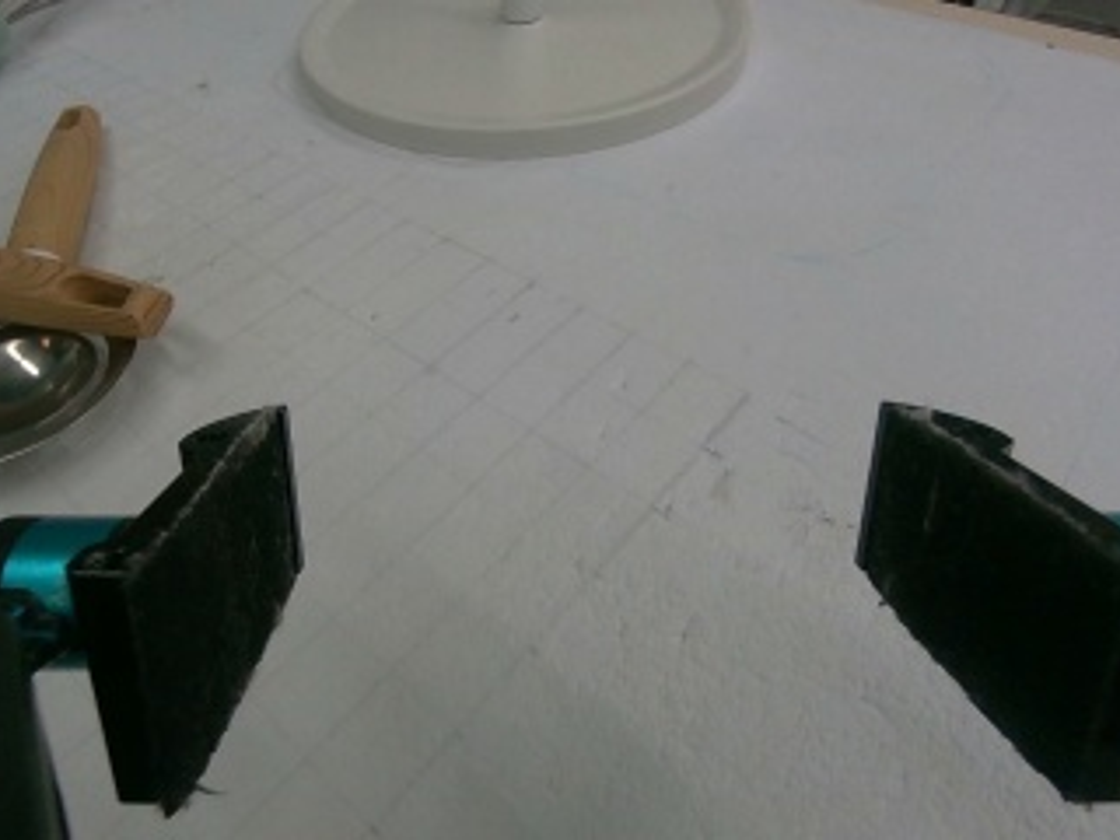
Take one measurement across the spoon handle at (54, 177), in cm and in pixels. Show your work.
True span ≈ 2.3 cm
Edges: (32, 172), (93, 187)
Apparent span = √((93 − 32)² + (187 − 172)²) = 63 px
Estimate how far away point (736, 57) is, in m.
0.315
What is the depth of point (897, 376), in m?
0.212
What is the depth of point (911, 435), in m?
0.089
